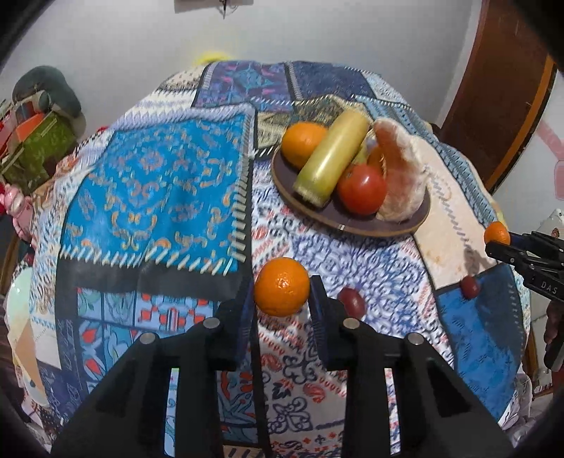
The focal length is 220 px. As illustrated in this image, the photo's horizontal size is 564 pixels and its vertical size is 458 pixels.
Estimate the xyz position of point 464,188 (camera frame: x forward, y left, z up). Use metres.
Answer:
(0.272, -0.312, 0.067)

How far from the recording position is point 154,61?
0.767 metres

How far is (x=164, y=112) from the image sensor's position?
1.019ft

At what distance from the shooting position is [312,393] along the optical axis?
118mm

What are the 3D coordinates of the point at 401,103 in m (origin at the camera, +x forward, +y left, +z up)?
(0.430, -0.305, 0.318)

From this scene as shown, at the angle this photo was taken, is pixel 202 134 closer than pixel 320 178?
No

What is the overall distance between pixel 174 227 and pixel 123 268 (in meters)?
0.067

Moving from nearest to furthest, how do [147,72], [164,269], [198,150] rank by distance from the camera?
[164,269]
[198,150]
[147,72]

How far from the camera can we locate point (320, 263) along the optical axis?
0.185m

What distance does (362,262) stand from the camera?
18.9 cm

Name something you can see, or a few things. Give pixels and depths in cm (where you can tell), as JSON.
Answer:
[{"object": "yellow-green fruit", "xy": [333, 157], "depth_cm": 19.1}, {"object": "dark plate", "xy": [353, 222], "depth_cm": 19.9}, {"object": "brown door", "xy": [501, 92]}, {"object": "blue patchwork cloth", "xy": [151, 183], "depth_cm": 20.3}, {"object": "small mandarin", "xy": [281, 291], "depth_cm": 10.6}, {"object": "tomato", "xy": [362, 189], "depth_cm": 18.2}]

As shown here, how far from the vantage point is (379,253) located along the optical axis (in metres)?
0.194

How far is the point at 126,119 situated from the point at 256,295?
0.400 meters

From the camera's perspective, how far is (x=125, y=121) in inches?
11.14

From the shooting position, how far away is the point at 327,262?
0.185 metres

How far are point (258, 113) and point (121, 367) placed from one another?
1.294ft

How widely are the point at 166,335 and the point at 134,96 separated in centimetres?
137.9

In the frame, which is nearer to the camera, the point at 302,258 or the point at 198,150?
the point at 302,258
